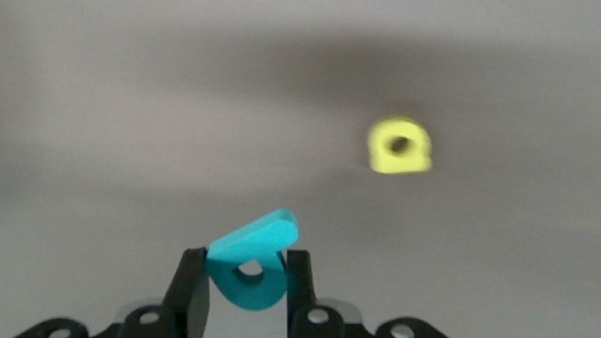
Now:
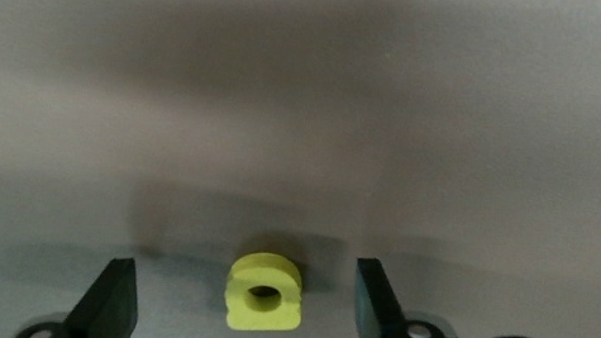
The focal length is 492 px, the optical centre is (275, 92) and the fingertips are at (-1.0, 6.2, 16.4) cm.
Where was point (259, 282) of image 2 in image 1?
[396, 134]
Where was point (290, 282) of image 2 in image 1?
[420, 132]
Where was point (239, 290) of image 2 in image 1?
[381, 141]
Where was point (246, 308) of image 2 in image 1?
[387, 155]
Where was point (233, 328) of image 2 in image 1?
[379, 172]
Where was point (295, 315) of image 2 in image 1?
[427, 159]
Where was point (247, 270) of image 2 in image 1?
[387, 123]
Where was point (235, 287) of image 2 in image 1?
[378, 139]
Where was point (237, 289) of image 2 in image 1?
[379, 140]
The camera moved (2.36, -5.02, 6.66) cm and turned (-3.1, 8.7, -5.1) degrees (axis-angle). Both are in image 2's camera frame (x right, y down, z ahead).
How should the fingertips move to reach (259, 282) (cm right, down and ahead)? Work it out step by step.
Same point in image 1: (396, 134)
Lens distortion: small
With the camera's turn undone = (396, 134) rotated by (3.1, -8.7, 5.1) degrees = (316, 114)
Parallax in y = 114 - 282 = -168 px
Pixels from centre = 114 - 92 = 22 px
Depth = (focal length * move down - pixels from centre * move ahead) / parallax = (492 * (-5.02) - 22 * 6.66) / (-168) = (-2469.84 - 146.52) / (-168) = -2616.36 / (-168) = 15.6 cm
Right of the camera = (x - centre x) * depth / focal length = (259 - 275) * 15.6 / 492 = -0.5 cm
Down from the camera = (y - centre y) * depth / focal length = (282 - 92) * 15.6 / 492 = 6.0 cm
Offset = (right, down, depth) - fingertips = (-0.5, 6.0, 15.6) - (-1.0, 6.2, 16.4) = (0.5, -0.2, -0.8) cm
If I closed now, would that point be between the fingertips? yes
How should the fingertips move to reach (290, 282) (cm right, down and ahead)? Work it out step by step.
Same point in image 1: (420, 132)
Lens distortion: small
With the camera's turn undone = (420, 132) rotated by (3.1, -8.7, 5.1) degrees = (339, 113)
Parallax in y = 113 - 282 = -169 px
Pixels from centre = 113 - 92 = 21 px
Depth = (focal length * move down - pixels from centre * move ahead) / parallax = (492 * (-5.02) - 21 * 6.66) / (-169) = (-2469.84 - 139.86) / (-169) = -2609.7 / (-169) = 15.4 cm
Right of the camera = (x - centre x) * depth / focal length = (290 - 275) * 15.4 / 492 = 0.5 cm
Down from the camera = (y - centre y) * depth / focal length = (282 - 92) * 15.4 / 492 = 5.9 cm
Offset = (right, down, depth) - fingertips = (0.5, 5.9, 15.4) - (-1.0, 6.2, 16.4) = (1.5, -0.3, -1.0) cm
If I closed now, would that point be between the fingertips? yes
